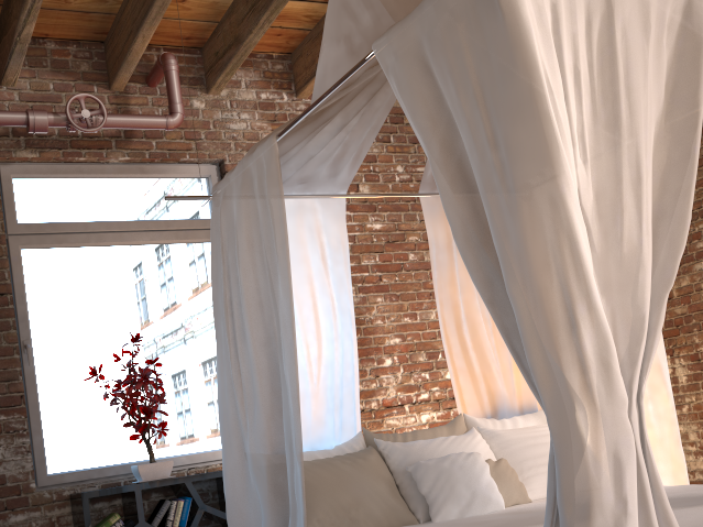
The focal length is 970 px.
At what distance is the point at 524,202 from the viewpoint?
8.21 ft

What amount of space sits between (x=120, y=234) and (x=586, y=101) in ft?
11.8

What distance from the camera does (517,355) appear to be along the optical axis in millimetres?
2609

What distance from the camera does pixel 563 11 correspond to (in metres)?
2.62

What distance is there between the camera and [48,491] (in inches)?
200

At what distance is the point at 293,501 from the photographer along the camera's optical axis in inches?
147

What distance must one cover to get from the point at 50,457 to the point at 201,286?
4.31ft

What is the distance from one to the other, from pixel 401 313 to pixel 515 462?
190 cm

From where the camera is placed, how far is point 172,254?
5.79m

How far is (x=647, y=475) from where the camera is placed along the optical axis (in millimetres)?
2400

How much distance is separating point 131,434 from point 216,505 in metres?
0.63

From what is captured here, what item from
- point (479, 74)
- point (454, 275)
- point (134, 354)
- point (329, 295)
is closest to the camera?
point (479, 74)

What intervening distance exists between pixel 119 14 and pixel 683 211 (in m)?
3.76

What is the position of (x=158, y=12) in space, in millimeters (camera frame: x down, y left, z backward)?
(-1232, 957, -5005)

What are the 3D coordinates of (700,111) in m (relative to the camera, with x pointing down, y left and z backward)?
(-0.42, -0.97, -2.72)

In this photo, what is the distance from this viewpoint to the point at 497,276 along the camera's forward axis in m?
2.72

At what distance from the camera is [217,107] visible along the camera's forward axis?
19.8 ft

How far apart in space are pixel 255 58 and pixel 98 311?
6.19 ft

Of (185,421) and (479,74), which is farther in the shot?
(185,421)

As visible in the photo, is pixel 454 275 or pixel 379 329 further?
pixel 379 329

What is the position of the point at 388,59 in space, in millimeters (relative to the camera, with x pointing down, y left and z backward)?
(-614, -113, -3032)

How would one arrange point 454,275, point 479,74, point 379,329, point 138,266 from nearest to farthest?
point 479,74
point 454,275
point 138,266
point 379,329
